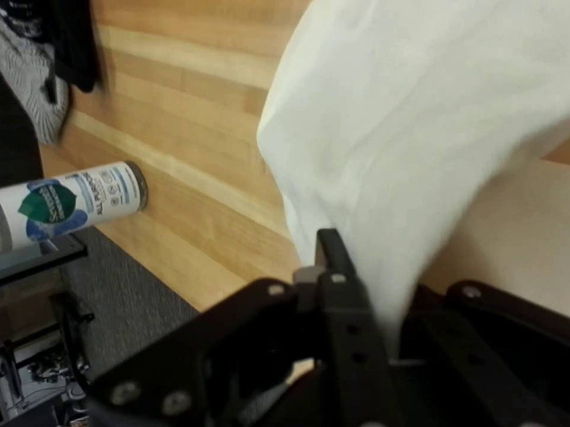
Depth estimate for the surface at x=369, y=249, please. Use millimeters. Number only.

137

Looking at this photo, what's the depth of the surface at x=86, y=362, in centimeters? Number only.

424.5

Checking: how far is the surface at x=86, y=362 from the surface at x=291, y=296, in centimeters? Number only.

480.2

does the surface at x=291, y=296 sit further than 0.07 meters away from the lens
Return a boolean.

true

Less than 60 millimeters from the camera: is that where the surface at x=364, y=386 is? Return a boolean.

false

